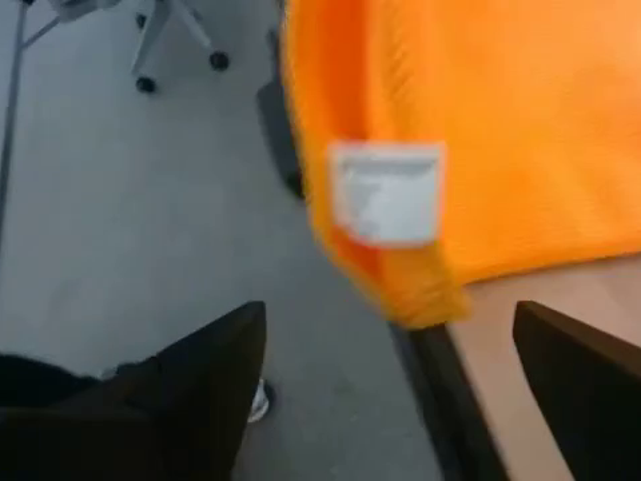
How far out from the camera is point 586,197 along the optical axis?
0.14 meters

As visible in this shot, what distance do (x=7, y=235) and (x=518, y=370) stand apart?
7.155 ft

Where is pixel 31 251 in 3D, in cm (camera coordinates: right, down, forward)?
(-110.0, 4.4, 174.5)

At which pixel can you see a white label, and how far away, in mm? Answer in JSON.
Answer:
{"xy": [386, 194], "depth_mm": 93}

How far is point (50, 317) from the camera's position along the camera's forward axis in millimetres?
1559

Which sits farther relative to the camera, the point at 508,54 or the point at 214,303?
the point at 214,303

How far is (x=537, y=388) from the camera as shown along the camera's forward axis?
93mm

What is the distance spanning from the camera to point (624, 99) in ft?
0.47

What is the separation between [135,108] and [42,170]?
0.52 m

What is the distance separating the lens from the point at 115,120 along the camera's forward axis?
1777 millimetres

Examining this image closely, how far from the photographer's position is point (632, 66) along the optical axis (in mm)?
145

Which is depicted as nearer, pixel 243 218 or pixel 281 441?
pixel 281 441

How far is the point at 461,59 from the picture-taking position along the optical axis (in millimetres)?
178

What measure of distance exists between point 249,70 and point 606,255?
154.3cm

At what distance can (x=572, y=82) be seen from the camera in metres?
0.15

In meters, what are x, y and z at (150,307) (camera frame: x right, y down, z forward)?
(-0.510, 0.204, 1.352)

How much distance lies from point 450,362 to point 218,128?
1454mm

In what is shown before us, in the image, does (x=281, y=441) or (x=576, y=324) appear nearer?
(x=576, y=324)
